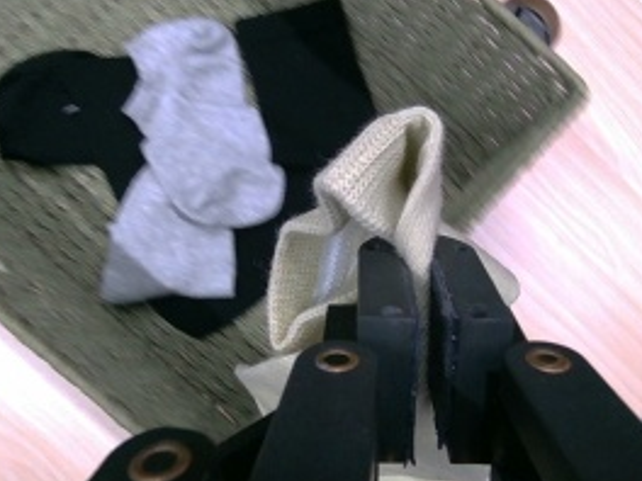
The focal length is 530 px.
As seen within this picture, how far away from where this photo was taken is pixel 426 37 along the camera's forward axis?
0.310m

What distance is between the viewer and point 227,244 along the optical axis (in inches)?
13.23

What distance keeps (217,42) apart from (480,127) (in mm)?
180

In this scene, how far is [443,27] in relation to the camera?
0.290 m

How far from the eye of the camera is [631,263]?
35.8 cm

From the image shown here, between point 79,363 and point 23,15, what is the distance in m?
0.252

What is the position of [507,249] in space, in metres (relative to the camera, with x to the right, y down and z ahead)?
(0.130, 0.006, 0.357)

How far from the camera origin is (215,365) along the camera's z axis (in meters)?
0.342

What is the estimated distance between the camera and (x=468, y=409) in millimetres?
78

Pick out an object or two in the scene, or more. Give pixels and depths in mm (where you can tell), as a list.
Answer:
- cream sock (370,205)
- basket (485,88): 305 mm
- grey sock (193,173): 326 mm

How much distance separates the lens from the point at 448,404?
0.079m

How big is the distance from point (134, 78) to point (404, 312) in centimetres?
31.5

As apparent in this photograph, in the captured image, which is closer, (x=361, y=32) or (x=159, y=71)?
(x=159, y=71)

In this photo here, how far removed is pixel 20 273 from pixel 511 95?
27.9 cm

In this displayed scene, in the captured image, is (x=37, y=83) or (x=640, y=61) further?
(x=640, y=61)

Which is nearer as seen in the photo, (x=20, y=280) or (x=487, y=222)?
(x=20, y=280)

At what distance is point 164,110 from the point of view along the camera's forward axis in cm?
33.4

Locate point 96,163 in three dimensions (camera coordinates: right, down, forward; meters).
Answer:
(-0.141, -0.048, 0.347)
